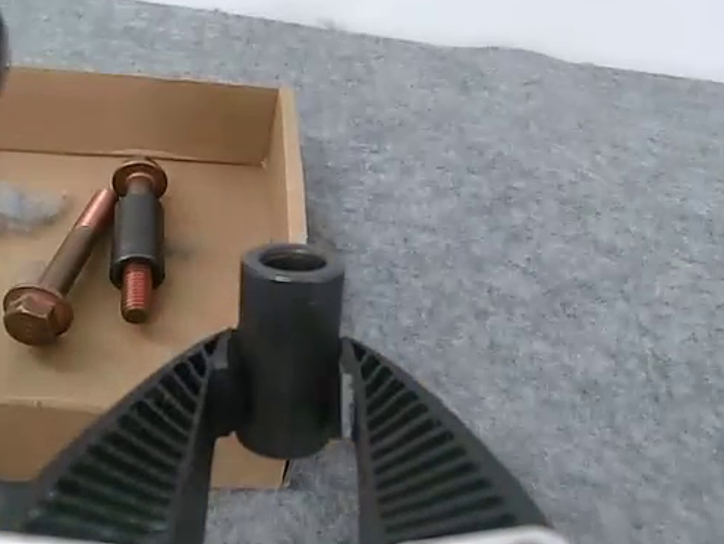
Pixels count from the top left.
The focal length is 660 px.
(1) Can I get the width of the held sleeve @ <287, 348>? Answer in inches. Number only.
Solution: 0.7
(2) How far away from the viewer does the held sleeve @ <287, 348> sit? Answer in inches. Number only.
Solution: 4.5
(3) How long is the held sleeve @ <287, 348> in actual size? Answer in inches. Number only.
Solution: 1.5
